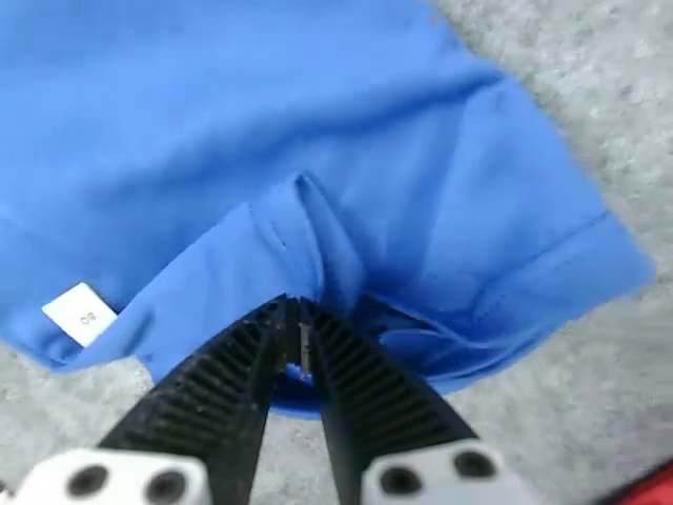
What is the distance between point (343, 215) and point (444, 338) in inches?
2.01

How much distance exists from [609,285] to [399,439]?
0.094 metres

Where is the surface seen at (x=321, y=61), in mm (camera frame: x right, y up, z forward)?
(-2, 49, 126)

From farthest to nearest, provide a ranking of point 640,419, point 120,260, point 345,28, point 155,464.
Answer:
point 640,419 → point 120,260 → point 345,28 → point 155,464

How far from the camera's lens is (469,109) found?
130 mm

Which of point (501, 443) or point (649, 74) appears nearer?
point (649, 74)

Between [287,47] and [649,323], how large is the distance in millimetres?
153

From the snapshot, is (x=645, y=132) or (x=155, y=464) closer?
(x=155, y=464)

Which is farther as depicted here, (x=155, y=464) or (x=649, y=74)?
(x=649, y=74)

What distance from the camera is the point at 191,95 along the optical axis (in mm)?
133

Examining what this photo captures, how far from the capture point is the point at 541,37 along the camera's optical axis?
127 millimetres

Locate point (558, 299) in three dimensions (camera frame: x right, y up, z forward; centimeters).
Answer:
(6.9, -1.6, 14.5)

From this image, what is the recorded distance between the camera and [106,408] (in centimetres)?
20.8

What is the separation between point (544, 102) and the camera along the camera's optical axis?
134 millimetres

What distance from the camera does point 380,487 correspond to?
7.2 centimetres

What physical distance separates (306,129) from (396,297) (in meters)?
0.060

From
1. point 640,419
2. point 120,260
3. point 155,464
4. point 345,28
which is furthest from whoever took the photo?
point 640,419

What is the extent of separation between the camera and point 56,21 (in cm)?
12.8

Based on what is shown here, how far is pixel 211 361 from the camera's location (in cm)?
10.3

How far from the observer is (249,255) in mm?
150

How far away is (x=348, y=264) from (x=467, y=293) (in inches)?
1.53

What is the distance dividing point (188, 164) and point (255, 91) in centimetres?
2.9

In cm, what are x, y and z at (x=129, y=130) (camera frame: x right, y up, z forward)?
(-5.7, 3.3, 13.7)
